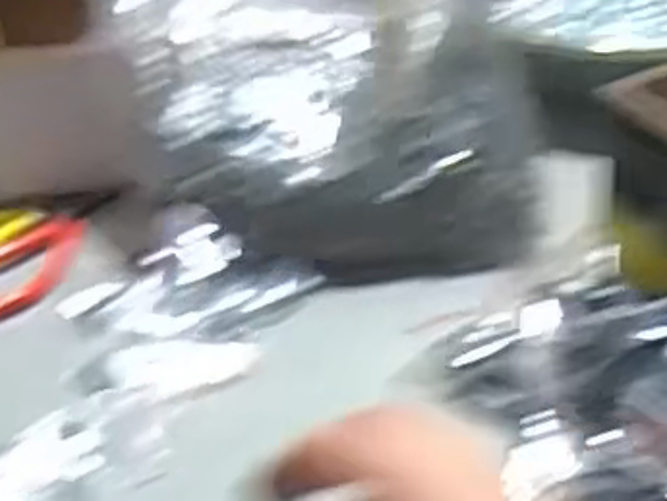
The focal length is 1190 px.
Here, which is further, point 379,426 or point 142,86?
point 142,86

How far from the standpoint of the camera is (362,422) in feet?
1.27

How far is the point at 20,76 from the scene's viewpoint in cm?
65.9

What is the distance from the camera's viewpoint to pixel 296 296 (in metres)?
0.60

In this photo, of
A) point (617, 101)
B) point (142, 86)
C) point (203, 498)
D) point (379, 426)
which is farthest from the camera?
point (142, 86)

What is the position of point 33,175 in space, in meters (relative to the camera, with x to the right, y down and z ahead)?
(-0.168, -0.043, 0.670)

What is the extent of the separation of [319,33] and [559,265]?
19.0 cm

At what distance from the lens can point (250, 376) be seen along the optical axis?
554mm

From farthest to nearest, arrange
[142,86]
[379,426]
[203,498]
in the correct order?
1. [142,86]
2. [203,498]
3. [379,426]

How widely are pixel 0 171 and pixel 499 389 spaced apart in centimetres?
31.1

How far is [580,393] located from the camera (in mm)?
520

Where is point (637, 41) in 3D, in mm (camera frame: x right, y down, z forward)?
(209, -144, 804)

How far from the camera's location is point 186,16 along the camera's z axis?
64.6 centimetres

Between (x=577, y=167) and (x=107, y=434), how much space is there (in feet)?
0.89

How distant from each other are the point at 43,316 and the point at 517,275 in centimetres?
24.1

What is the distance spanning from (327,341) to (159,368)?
0.08 m

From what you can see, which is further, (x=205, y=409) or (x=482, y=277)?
(x=482, y=277)

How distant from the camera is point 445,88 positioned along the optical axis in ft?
2.07

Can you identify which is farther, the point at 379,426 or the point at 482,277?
the point at 482,277

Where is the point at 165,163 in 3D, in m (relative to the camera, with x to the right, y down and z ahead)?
(-0.088, -0.046, 0.623)

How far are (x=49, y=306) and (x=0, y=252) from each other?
2.32 inches

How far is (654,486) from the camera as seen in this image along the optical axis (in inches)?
17.90

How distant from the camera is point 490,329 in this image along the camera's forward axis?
0.56m
